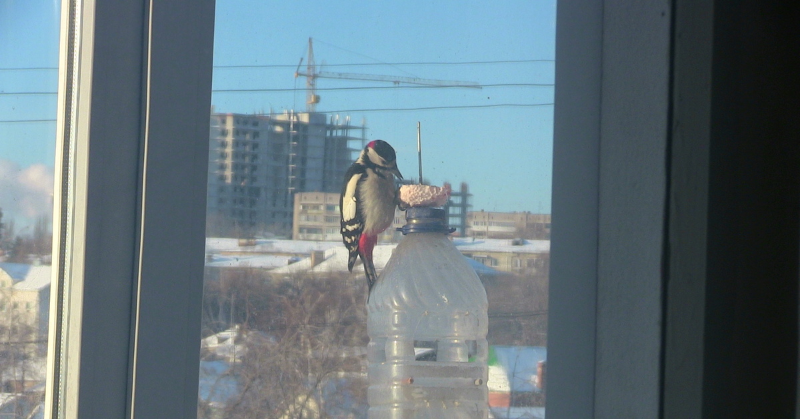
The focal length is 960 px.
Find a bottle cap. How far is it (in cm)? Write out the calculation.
Location: (425, 221)
Edge pixels: (405, 220), (455, 228)
Size in pixels = sqrt((455 - 405)^2 + (228 - 220)^2) = 51 px
Actual size: about 6.2 cm
Distance = focal length * actual size / size in pixels = 960 * 6.2 / 51 = 116.7 cm
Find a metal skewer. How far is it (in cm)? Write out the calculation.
Location: (419, 151)
Edge pixels: (417, 121), (421, 183)
Size in pixels = sqrt((421 - 417)^2 + (183 - 121)^2) = 62 px
Actual size: about 7.9 cm
Distance = focal length * actual size / size in pixels = 960 * 7.9 / 62 = 122.3 cm
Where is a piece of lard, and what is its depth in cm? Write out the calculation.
Location: (425, 195)
Edge pixels: (400, 195), (449, 194)
Size in pixels = sqrt((449 - 400)^2 + (195 - 194)^2) = 49 px
Actual size: about 6.3 cm
Distance = focal length * actual size / size in pixels = 960 * 6.3 / 49 = 123.4 cm
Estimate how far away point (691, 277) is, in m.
0.989
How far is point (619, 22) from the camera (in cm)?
111.7
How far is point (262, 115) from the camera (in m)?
1.178
